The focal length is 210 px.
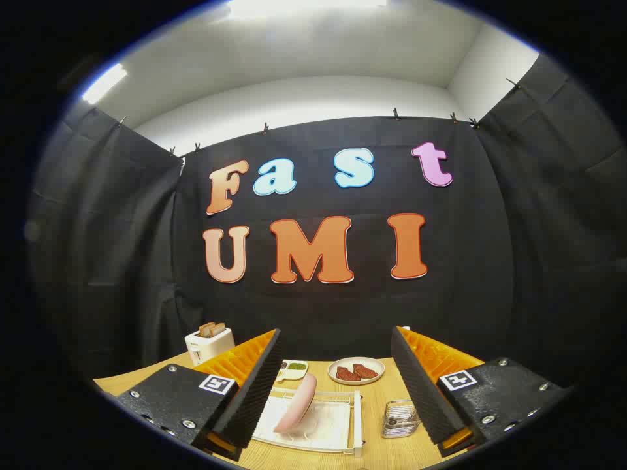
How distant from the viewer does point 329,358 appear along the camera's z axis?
0.731m

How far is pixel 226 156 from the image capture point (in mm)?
1066

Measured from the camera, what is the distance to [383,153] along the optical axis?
0.897 m

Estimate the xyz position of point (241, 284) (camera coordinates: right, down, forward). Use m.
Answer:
(-0.315, 0.241, 0.874)

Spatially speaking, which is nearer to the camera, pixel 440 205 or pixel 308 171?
pixel 440 205

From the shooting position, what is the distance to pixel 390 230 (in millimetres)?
805

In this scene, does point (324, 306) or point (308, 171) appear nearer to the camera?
point (324, 306)

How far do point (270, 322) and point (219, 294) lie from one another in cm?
28.3

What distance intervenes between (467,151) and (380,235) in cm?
74.0

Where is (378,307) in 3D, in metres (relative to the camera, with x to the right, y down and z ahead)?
(0.245, 0.317, 0.749)

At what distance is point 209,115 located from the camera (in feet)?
4.230

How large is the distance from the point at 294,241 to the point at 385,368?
0.657 m

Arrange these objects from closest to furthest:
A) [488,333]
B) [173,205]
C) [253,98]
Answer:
[488,333]
[173,205]
[253,98]

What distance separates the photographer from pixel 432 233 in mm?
772

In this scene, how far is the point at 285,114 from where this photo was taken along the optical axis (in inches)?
44.54

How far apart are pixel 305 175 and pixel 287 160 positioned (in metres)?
0.153

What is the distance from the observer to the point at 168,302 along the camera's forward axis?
84.7 cm

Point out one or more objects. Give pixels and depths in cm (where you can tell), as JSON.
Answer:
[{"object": "pink plate", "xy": [297, 403]}, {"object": "toaster", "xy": [209, 342], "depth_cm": 53.7}, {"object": "wire basket", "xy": [399, 418]}, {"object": "white dish rack", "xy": [328, 428]}, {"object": "small divided tray", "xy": [292, 373], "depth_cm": 56.4}, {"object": "wooden counter", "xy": [377, 450]}]
